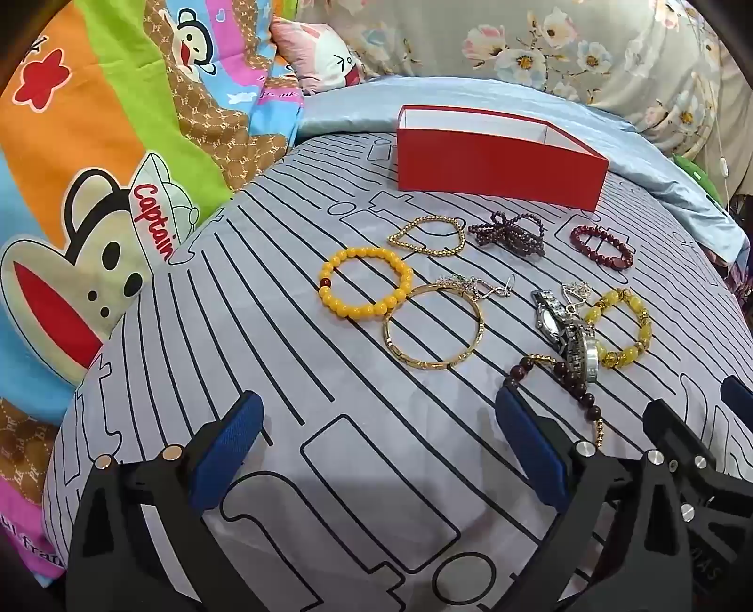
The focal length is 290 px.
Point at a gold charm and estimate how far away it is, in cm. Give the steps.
Location: (456, 224)
Endpoints: (390, 235), (464, 235)
Apparent size = 464 − 390 = 74 px
Actual size ≈ 5.8 cm
Distance = focal length × actual size ÷ apparent size = 290 × 5.8 ÷ 74 = 22.7 cm
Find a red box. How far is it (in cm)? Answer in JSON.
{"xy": [451, 149], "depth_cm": 23.4}
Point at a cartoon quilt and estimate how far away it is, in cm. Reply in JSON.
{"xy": [202, 98], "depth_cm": 30.9}
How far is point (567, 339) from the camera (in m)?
0.14
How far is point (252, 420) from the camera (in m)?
0.10
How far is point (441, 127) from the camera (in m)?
0.36
